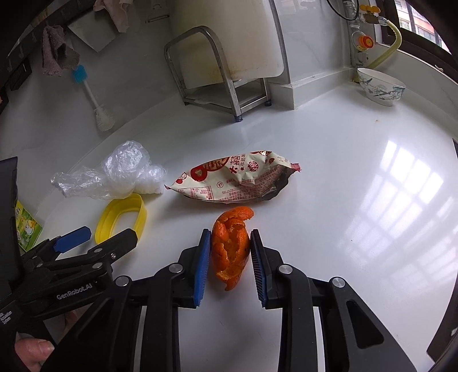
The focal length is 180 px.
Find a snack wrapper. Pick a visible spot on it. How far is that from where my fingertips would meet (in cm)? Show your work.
Where the fingertips would meet: at (231, 243), depth ≈ 12.9 cm
Snack wrapper: at (253, 176), depth ≈ 15.4 cm
Ahead = object depth - fingertip depth = 15.4 - 12.9 = 2.5 cm
Right of the fingertips ≈ 2.0 cm
Down from the fingertips ≈ -5.3 cm
Total distance = sqrt(ahead^2 + right^2 + down^2) = sqrt(2.5^2 + 2.0^2 + (-5.3)^2) = 6.2 cm
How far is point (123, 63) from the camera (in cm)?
25.1
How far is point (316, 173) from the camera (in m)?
0.162
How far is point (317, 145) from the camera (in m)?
0.188
